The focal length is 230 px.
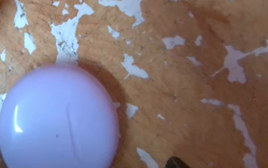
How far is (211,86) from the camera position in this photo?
130 millimetres

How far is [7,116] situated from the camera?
87 mm

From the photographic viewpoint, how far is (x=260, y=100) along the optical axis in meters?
0.137

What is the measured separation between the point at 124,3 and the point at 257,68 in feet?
0.223

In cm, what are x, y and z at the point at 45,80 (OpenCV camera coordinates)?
(-3.5, 0.0, 9.0)

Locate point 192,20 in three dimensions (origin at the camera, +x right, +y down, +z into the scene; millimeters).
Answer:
(27, -29, 124)

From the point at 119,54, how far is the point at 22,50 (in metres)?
0.046

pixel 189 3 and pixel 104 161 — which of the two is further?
pixel 189 3

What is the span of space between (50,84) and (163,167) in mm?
66

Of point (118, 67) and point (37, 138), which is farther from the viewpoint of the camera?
point (118, 67)

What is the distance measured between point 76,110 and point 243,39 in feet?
0.286

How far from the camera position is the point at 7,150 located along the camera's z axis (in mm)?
89

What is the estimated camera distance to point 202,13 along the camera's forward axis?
0.125 metres

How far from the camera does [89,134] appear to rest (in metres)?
0.096

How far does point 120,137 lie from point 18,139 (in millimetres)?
48

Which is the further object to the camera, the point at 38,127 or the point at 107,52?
the point at 107,52

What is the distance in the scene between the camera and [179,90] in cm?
12.5

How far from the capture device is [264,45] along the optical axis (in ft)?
0.445

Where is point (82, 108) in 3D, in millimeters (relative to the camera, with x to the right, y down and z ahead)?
(-21, 9, 95)

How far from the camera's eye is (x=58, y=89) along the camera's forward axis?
9.1cm
